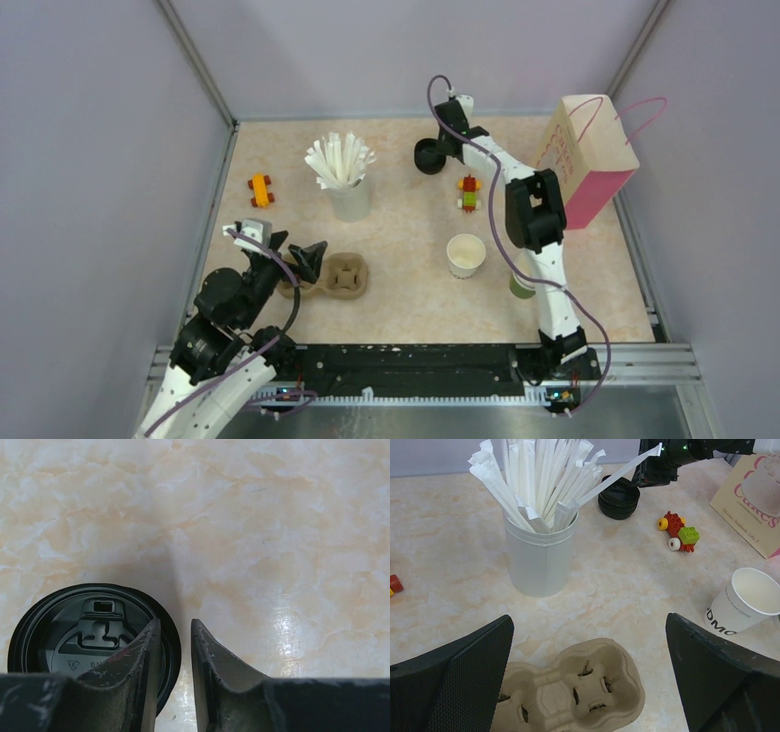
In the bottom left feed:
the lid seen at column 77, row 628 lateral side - left
